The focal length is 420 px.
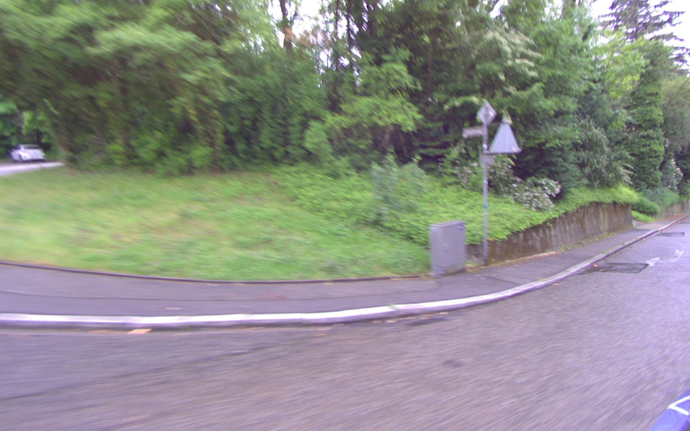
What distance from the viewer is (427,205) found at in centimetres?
1099

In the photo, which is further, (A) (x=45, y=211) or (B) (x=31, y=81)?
(B) (x=31, y=81)

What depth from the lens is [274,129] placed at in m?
11.7

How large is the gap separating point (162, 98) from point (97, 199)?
4.21 meters

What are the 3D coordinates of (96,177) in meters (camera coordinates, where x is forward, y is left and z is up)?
(10.91, 6.46, 0.95)

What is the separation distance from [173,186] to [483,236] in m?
7.61

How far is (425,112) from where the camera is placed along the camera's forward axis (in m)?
13.5

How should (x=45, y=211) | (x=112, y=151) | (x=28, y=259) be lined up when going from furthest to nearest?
(x=112, y=151) > (x=45, y=211) > (x=28, y=259)

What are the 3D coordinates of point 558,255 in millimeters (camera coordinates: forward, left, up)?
(11808, -5960, -1064)

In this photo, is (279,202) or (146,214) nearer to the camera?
(146,214)

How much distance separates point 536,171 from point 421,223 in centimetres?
657

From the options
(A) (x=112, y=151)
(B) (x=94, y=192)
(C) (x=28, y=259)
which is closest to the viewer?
(C) (x=28, y=259)

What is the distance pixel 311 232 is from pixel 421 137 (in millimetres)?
6886

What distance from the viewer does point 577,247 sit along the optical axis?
13755 mm

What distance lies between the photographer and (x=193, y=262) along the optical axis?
22.6ft

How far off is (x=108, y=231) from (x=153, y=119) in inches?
248

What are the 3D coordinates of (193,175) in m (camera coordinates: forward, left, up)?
(11.17, 4.03, 1.02)

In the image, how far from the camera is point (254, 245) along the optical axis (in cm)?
801

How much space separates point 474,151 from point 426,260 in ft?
18.1

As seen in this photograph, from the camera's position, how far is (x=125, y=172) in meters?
11.5

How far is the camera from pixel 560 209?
1351cm

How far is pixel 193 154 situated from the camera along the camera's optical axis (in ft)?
36.7
